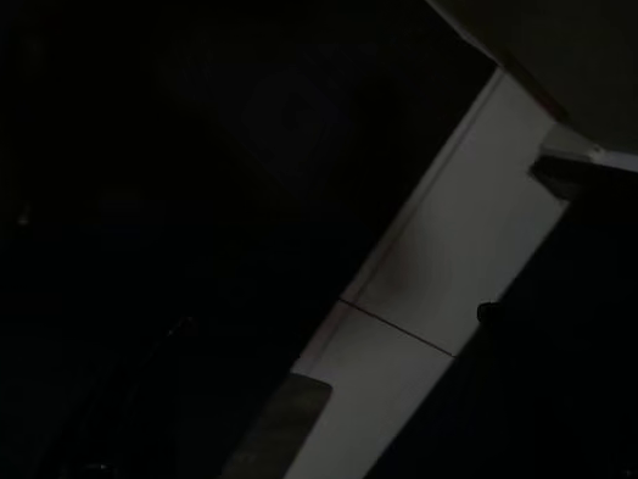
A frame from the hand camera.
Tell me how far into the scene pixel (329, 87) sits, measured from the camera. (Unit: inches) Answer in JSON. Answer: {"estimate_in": 21.2}
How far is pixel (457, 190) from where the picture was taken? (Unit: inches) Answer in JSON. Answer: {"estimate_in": 25.1}
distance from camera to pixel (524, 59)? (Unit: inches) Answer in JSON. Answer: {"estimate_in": 22.1}
